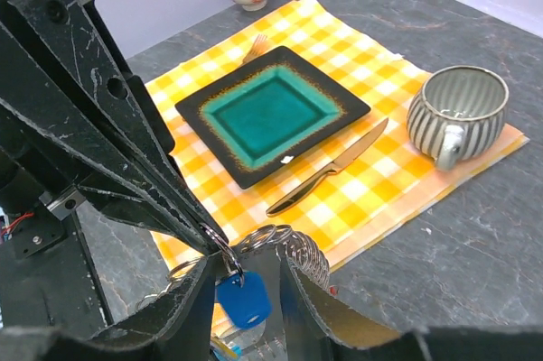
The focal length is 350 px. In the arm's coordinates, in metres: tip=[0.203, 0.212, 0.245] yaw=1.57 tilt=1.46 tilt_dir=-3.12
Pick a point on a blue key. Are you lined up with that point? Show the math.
Blue key: at (247, 304)
Spot straight below the gripper: (252, 278)
Gap right in the picture ≈ -0.003 m
Gap up in the picture ≈ -0.010 m
Picture right, in the arm's axes = (cos(yaw), sin(yaw)) = (cos(1.57), sin(1.57)) = (0.001, 1.000)
Picture up, in the arm's axes = (-sin(yaw), cos(yaw)) = (-1.000, 0.001)
Move = gap right * picture right + gap up * picture up = -0.003 * (0.001, 1.000) + (-0.010) * (-1.000, 0.001) = (0.010, -0.003) m
New position = tip + move = (0.203, 0.212) + (0.010, -0.003) = (0.213, 0.209) m
Distance to move = sqrt(0.010^2 + (-0.003)^2) = 0.010 m
Lined up (within 0.02 m)? 0.010 < 0.02, so yes
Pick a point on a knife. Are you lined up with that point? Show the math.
Knife: at (360, 144)
Spot straight below the gripper: (252, 278)
Gap right in the picture ≈ 0.110 m
Gap up in the picture ≈ 0.268 m
Picture right, in the arm's axes = (cos(yaw), sin(yaw)) = (cos(1.57), sin(1.57)) = (0.001, 1.000)
Picture up, in the arm's axes = (-sin(yaw), cos(yaw)) = (-1.000, 0.001)
Move = gap right * picture right + gap up * picture up = 0.110 * (0.001, 1.000) + 0.268 * (-1.000, 0.001) = (-0.268, 0.110) m
New position = tip + move = (0.203, 0.212) + (-0.268, 0.110) = (-0.065, 0.322) m
Distance to move = sqrt((-0.268)^2 + 0.110^2) = 0.290 m
Lined up (within 0.02 m)? 0.290 >= 0.02, so no
